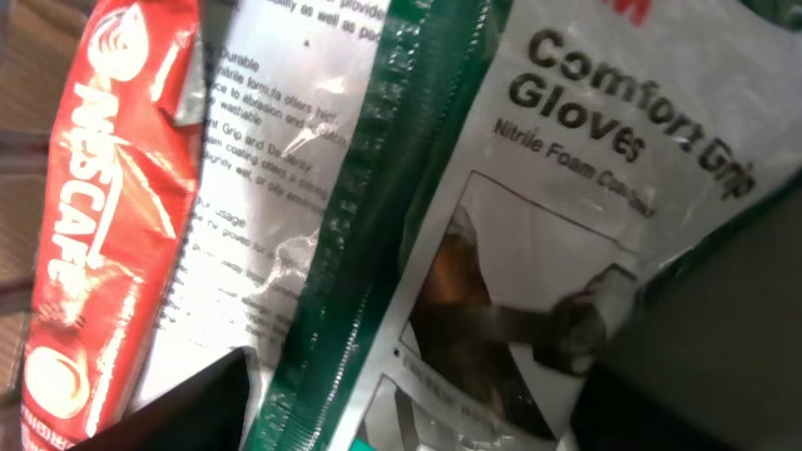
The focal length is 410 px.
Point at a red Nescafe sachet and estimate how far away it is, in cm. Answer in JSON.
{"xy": [100, 213], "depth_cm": 8.8}
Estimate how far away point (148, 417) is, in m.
0.063
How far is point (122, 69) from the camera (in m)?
0.082
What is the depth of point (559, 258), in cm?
7.9
